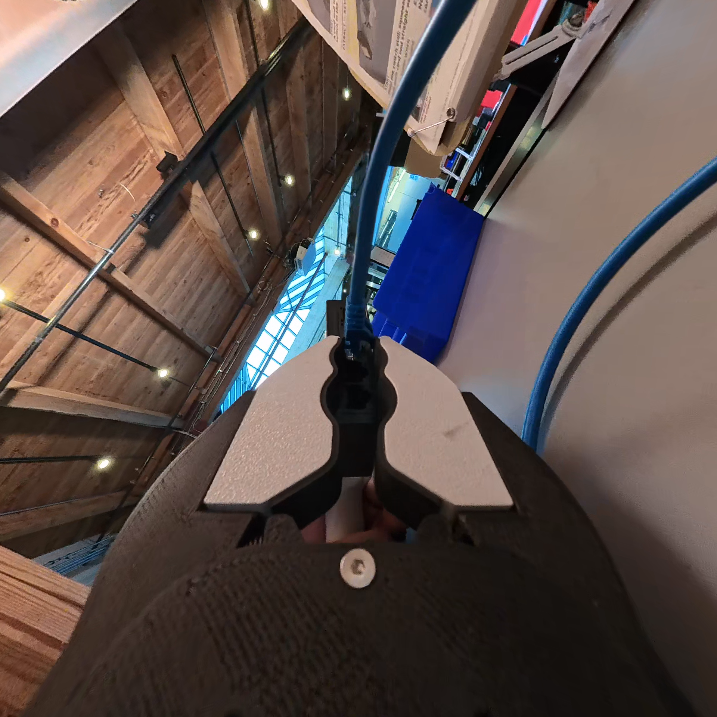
> Need depth of pixel <74, 565> from the camera.
Around 350.6 cm.
> How far is it from pixel <74, 565> over to pixel <381, 570>?
Around 534.9 cm.
> What is the depth value of pixel <700, 93>?
Around 12.4 cm.
> how far away is pixel <155, 159> from pixel <700, 93>
Around 393.6 cm.
